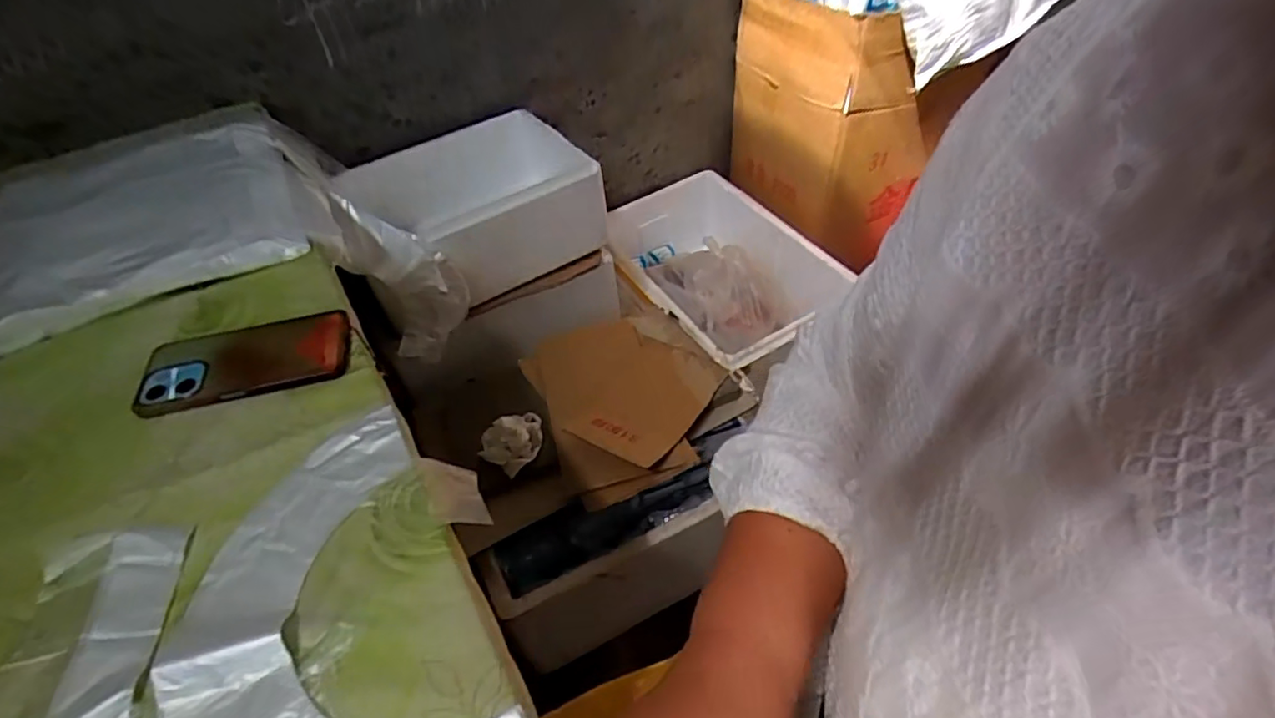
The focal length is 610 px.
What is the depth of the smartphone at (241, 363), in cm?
51.7
